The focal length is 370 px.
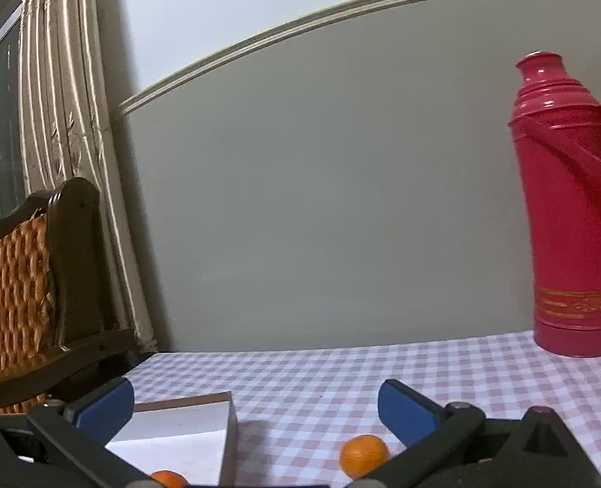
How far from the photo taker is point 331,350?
1.886 feet

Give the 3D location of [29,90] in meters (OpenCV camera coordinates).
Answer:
(-0.686, -0.436, 0.746)

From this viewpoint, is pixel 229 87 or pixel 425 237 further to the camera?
pixel 229 87

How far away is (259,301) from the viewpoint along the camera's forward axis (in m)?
0.666

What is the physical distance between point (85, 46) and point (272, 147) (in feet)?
1.829

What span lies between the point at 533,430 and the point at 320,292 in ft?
1.811

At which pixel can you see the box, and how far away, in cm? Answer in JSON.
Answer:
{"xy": [185, 429], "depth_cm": 35.5}

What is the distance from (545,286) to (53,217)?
83.0 cm

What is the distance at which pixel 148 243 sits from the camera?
75.5 cm

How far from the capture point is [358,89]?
1.851 ft

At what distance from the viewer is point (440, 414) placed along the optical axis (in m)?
0.089

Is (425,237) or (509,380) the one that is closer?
(509,380)

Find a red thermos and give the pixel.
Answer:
(580, 201)

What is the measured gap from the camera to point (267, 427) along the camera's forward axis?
36.3 centimetres

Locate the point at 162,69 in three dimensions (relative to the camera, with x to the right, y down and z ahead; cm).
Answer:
(-28.7, -39.2, 72.8)

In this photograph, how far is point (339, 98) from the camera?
0.578m

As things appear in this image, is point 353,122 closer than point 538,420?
No

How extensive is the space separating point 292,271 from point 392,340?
7.92 inches

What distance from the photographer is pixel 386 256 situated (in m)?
0.575

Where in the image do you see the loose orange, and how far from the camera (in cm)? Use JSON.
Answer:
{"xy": [364, 455], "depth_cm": 24.6}
